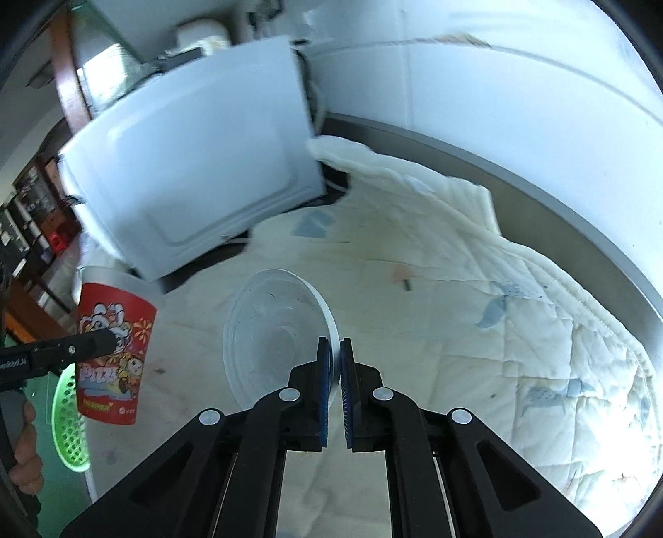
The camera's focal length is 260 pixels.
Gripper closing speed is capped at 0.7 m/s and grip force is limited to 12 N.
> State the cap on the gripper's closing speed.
The gripper's closing speed is capped at 0.7 m/s.
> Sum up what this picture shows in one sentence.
A black two-jawed gripper is at a clear round container on a pale quilted cloth, with a red patterned cup and a white boxy object nearby.
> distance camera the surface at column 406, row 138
21.9 cm
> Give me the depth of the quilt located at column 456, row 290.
21.3 cm
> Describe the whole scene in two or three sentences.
A wide-angle view looks past black gripper jaws at a cream quilted cloth with faded leaf-like patches, where a clear round container sits. To the left are a red cup with cartoon figures, a bright green item with holes and part of a hand near another black device. A large white boxy object stands behind them, with a white wall on the right and a dim room in the far left background.
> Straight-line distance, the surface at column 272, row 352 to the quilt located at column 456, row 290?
16.8 cm
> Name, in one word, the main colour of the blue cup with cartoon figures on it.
Red
